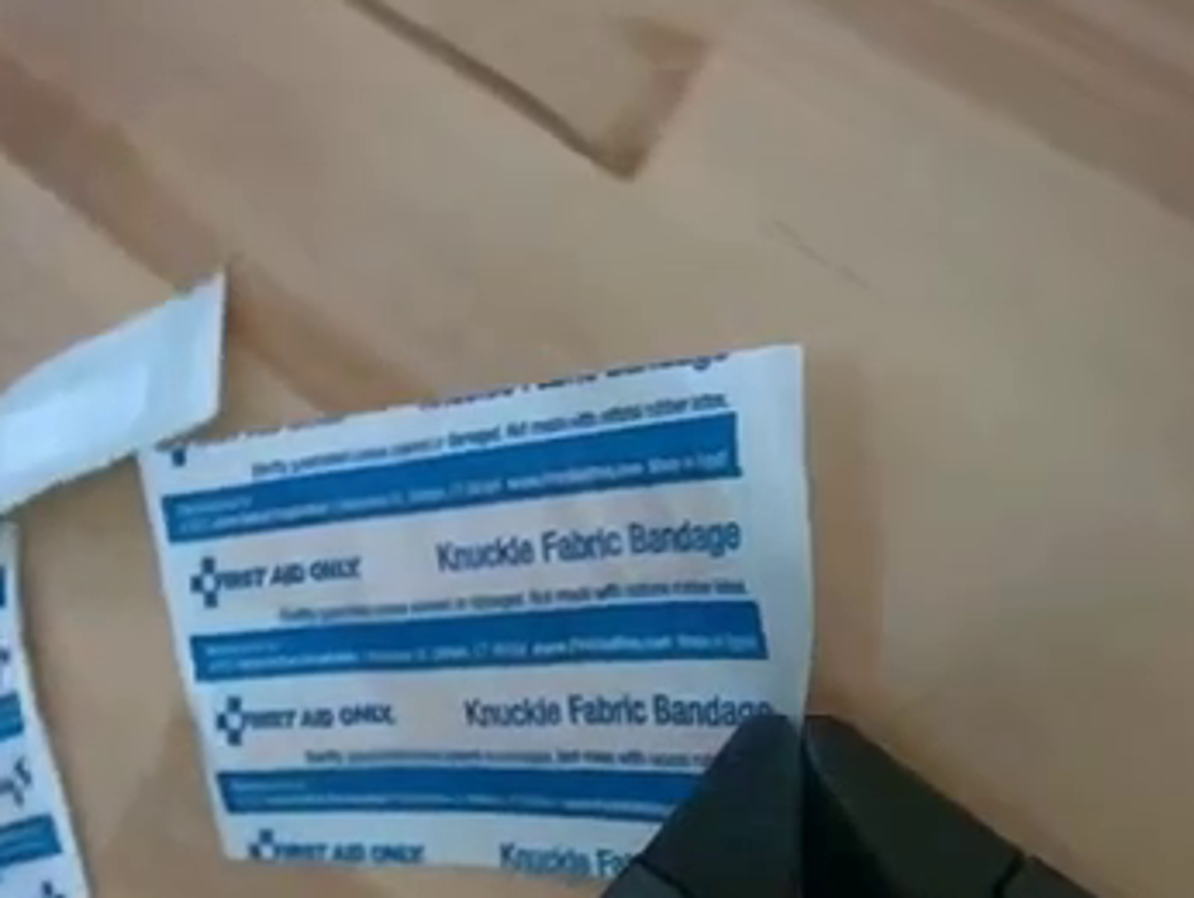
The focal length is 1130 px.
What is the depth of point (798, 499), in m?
0.115
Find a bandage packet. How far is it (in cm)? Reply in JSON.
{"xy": [481, 664], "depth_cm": 13.1}
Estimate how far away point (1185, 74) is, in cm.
10.1
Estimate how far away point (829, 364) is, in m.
0.115
